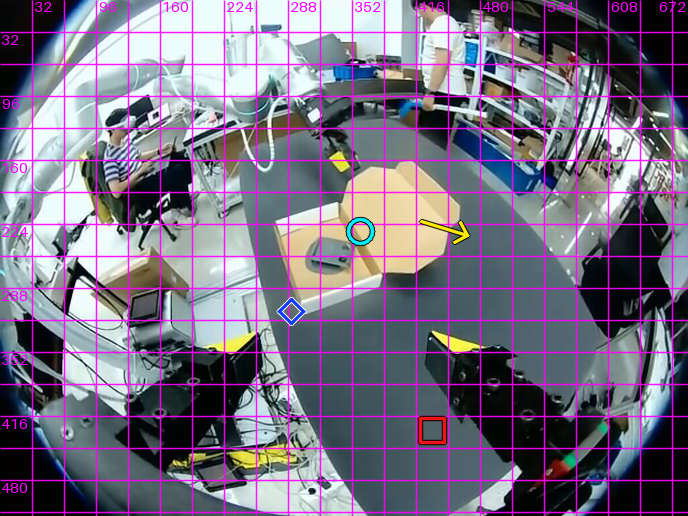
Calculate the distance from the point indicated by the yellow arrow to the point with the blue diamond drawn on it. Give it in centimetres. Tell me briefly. Just about 41.0 centimetres.
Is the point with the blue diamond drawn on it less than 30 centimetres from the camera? no
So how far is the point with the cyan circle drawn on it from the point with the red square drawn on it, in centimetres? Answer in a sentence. It's about 37.3 centimetres.
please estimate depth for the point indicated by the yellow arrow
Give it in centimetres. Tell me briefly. Estimated at 47.0 centimetres.
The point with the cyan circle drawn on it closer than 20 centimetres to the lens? no
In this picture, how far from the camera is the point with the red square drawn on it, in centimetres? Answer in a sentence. It's 25.2 centimetres away.
